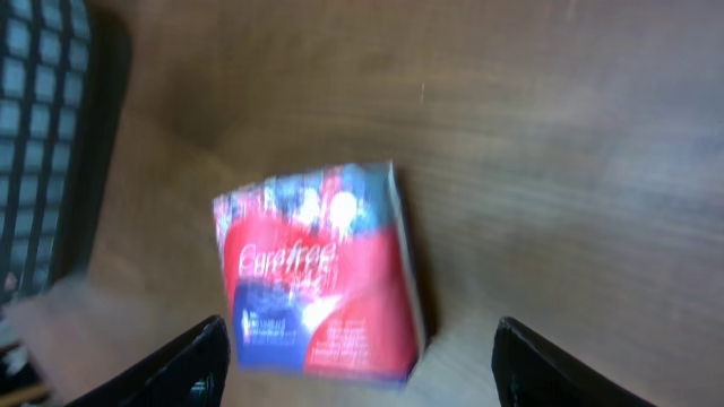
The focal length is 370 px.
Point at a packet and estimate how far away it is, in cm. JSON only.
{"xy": [322, 297], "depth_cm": 20.6}
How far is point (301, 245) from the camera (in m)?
0.212
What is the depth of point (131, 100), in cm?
40.6
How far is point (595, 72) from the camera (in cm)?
18.9
